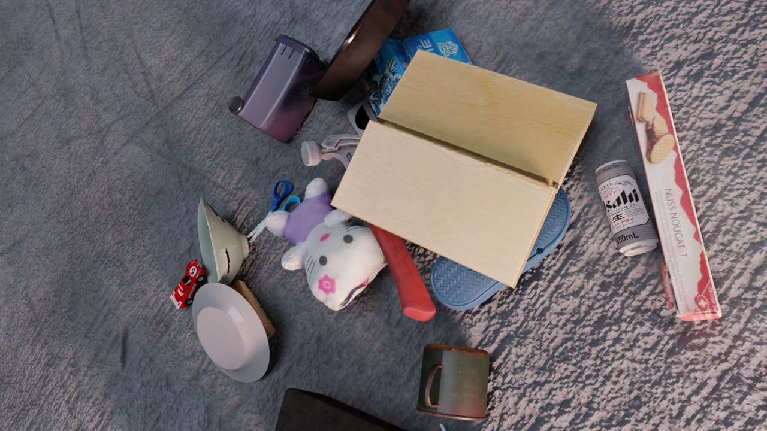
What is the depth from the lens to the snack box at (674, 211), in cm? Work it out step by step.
Edge pixels: (637, 76), (699, 320)
Physical span parallel to the image plane ≈ 27.9 cm
Span in pixels = √((699 − 637)² + (320 − 76)²) = 252 px
Focal length ≈ 550 px
Depth = focal length × physical span ÷ span in pixels = 550 × 27.9 ÷ 252 = 60.9 cm
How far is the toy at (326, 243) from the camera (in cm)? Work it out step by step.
Edge pixels: (271, 212), (353, 299)
Physical span parallel to the image plane ≈ 17.7 cm
Span in pixels = √((353 − 271)² + (299 − 212)²) = 120 px
Depth = focal length × physical span ÷ span in pixels = 550 × 17.7 ÷ 120 = 81.1 cm
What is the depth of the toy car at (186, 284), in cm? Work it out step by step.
Edge pixels: (199, 264), (176, 308)
Physical span parallel to the image plane ≈ 8.9 cm
Span in pixels = √((199 − 176)² + (308 − 264)²) = 50 px
Depth = focal length × physical span ÷ span in pixels = 550 × 8.9 ÷ 50 = 97.9 cm
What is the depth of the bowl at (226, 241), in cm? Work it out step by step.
Edge pixels: (202, 197), (212, 282)
Physical span parallel to the image plane ≈ 14.4 cm
Span in pixels = √((212 − 202)² + (282 − 197)²) = 86 px
Depth = focal length × physical span ÷ span in pixels = 550 × 14.4 ÷ 86 = 92.1 cm
